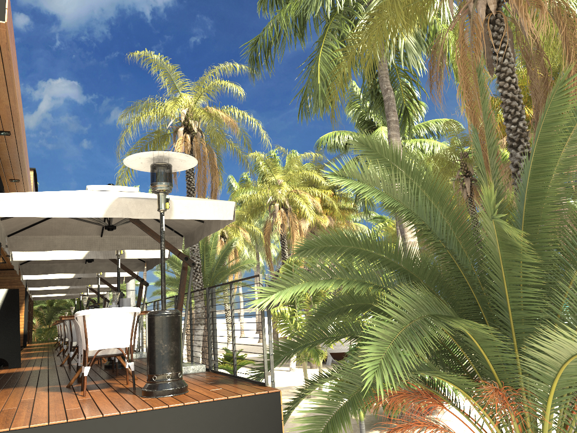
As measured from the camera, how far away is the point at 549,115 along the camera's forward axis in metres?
3.93

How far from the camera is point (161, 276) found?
460cm

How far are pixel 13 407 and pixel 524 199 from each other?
477cm

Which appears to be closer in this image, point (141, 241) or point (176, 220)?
point (176, 220)

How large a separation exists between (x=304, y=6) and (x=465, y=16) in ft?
15.2

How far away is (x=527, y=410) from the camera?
4.57 metres

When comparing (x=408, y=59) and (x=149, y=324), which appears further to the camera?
(x=408, y=59)

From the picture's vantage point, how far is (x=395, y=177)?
18.0ft

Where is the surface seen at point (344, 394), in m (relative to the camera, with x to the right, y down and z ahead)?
(0.43, 1.43, 3.81)

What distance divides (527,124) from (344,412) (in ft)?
53.4

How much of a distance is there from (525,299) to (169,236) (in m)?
5.09

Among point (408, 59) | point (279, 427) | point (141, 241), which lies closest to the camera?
point (279, 427)

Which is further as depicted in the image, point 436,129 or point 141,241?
point 436,129

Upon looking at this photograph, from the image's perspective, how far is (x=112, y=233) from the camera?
282 inches

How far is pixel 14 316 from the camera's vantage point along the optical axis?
906cm

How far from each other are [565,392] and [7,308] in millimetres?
8870

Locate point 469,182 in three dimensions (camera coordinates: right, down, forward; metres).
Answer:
(7.34, -1.00, 20.30)

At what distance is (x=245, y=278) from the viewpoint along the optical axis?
493cm

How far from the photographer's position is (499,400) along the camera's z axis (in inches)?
165

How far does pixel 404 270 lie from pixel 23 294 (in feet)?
60.4

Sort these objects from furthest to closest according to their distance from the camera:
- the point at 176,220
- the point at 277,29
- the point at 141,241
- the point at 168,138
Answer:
the point at 168,138 > the point at 277,29 > the point at 141,241 > the point at 176,220

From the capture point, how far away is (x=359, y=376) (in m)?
3.94

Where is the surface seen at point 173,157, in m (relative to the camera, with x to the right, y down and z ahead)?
(-1.11, -0.48, 4.82)
